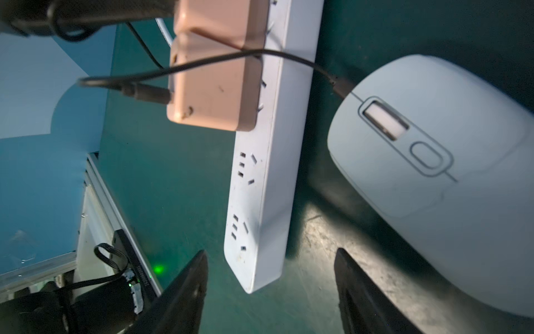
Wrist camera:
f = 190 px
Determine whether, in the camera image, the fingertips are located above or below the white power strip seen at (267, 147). Below
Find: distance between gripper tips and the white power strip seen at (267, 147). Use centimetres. About 5.8 cm
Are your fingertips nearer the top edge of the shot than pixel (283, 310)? Yes
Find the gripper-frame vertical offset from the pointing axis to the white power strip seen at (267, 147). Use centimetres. 4.6 cm up
